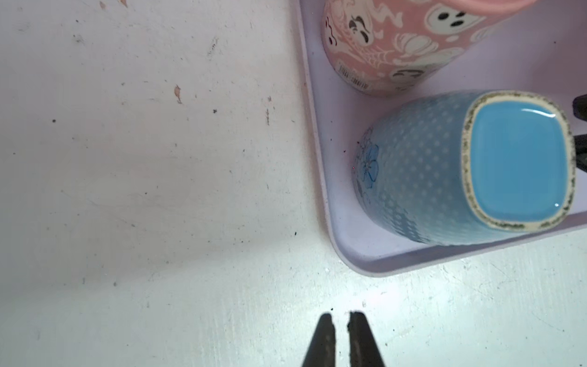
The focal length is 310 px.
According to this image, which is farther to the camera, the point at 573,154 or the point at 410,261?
the point at 410,261

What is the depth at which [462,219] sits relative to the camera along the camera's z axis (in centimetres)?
11.1

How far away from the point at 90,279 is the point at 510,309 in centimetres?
27.6

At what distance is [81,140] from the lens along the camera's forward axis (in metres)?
0.20

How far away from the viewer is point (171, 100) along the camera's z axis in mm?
207

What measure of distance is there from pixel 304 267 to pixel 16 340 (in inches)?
6.26

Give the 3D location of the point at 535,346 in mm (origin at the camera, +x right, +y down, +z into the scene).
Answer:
(178, 112, 214)

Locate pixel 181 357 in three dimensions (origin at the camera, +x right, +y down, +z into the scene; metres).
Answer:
(-0.063, 0.095, 0.208)

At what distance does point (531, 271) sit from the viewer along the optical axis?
0.702 feet

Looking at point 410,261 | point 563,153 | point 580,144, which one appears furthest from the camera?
point 410,261

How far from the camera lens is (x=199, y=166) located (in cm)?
20.7

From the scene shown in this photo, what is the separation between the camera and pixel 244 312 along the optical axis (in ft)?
0.68

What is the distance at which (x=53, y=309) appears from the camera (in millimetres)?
206

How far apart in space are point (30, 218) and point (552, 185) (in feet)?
0.87

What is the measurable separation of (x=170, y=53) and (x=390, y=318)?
0.22 metres

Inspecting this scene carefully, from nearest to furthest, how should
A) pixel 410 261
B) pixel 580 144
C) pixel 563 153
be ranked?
pixel 563 153 < pixel 580 144 < pixel 410 261

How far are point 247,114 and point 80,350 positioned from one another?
0.16 metres

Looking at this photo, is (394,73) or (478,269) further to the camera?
(478,269)

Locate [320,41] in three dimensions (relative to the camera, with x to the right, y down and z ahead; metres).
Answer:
(0.019, -0.091, 0.205)

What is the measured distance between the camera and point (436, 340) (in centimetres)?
21.2

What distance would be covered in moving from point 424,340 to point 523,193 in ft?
0.47

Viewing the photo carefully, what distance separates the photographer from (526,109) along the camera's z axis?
105 millimetres

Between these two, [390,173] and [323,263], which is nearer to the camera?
[390,173]
